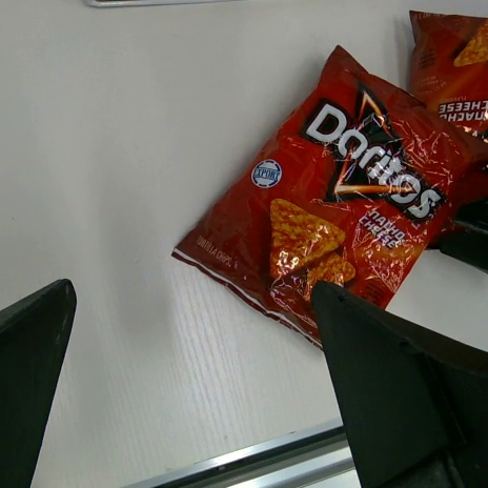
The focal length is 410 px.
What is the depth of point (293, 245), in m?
0.311
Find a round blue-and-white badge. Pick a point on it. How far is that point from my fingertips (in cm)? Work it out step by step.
Where the fingertips would meet: at (196, 292), depth ≈ 14.9 cm
Round blue-and-white badge: at (266, 175), depth ≈ 32.2 cm
Forward = object depth − fingertip depth = 32.2 − 14.9 = 17.3 cm
Right of the fingertips ≈ 5.3 cm
Down from the fingertips ≈ -7.0 cm
Total distance = √(forward² + right² + down²) = √(17.3² + 5.3² + (-7.0)²) = 19.4 cm
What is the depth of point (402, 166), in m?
0.321
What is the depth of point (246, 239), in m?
0.315
